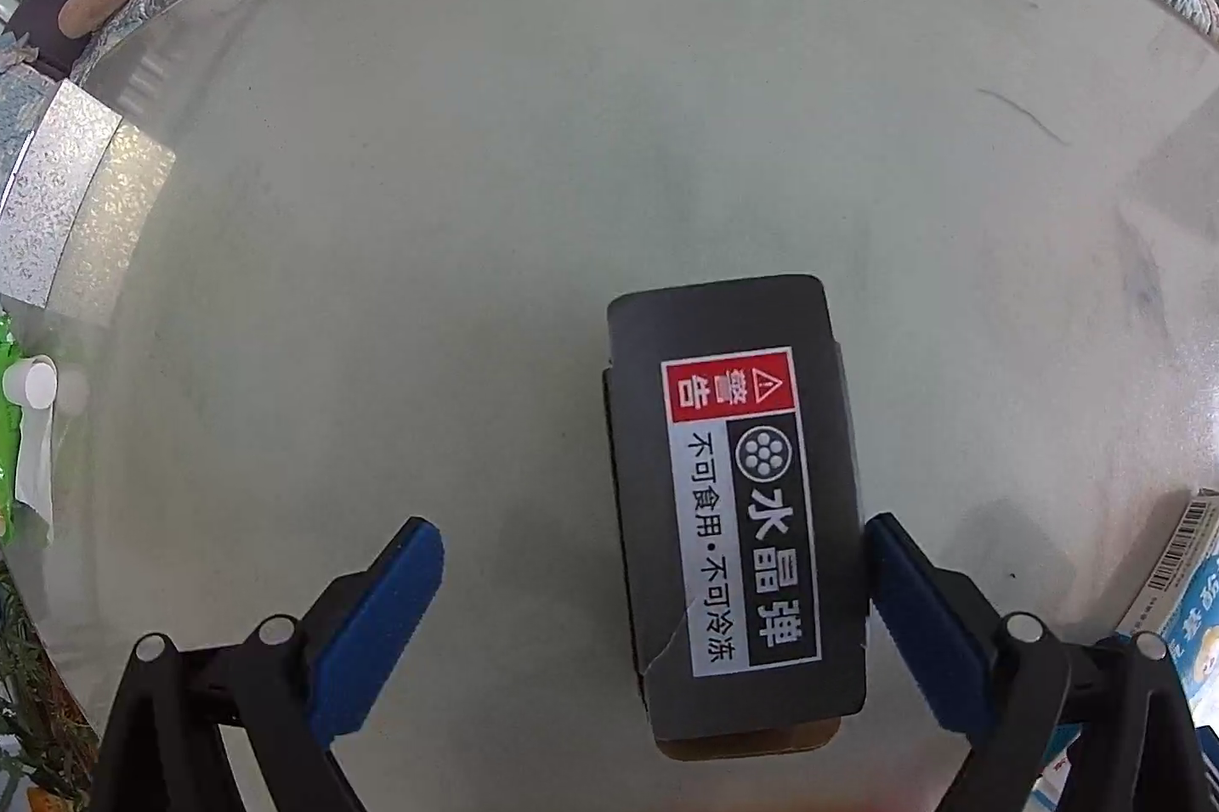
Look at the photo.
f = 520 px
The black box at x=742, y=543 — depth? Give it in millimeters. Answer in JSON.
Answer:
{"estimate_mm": 102}
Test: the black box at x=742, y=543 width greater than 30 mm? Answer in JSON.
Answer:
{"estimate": true}
